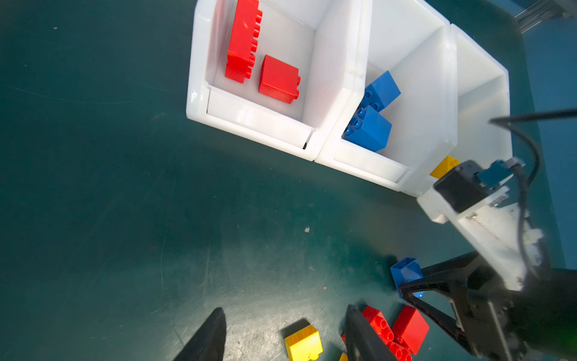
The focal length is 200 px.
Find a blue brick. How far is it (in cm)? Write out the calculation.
Pixel: (381, 92)
Edge pixels: (370, 84), (387, 105)
Apparent size = √((387 - 370)² + (105 - 84)²) = 27 px
Real size ≈ 3.2 cm
Depth = focal length × real size / apparent size = 200 × 3.2 / 27 = 23.7 cm
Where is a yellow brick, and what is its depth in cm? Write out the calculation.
Pixel: (303, 345)
Edge pixels: (286, 348), (320, 340)
Apparent size = √((320 - 286)² + (348 - 340)²) = 35 px
Real size ≈ 3.3 cm
Depth = focal length × real size / apparent size = 200 × 3.3 / 35 = 18.9 cm
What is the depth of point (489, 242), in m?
0.145
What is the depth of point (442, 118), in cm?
20.1
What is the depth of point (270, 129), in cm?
18.1
